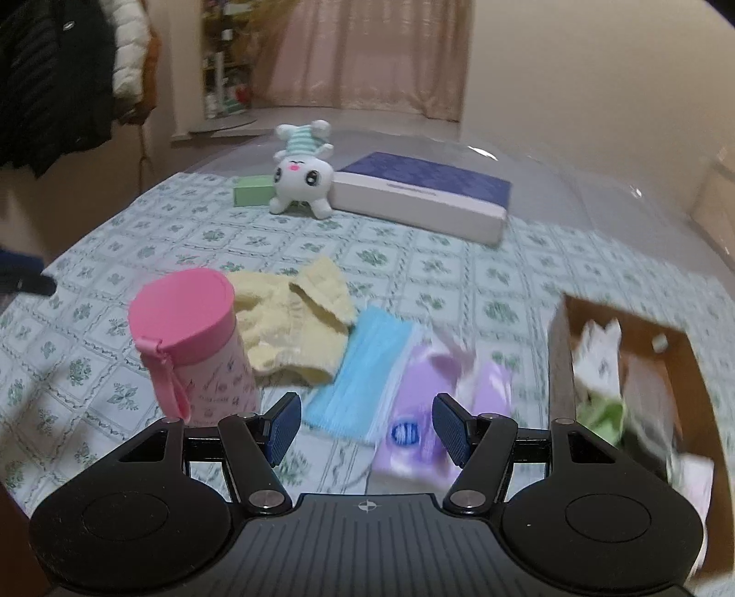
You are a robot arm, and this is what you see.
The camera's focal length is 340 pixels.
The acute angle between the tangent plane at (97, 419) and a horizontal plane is 0 deg.
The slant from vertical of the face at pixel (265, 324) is 81 deg.
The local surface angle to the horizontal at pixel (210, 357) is 90 deg.
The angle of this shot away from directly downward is 51 deg.
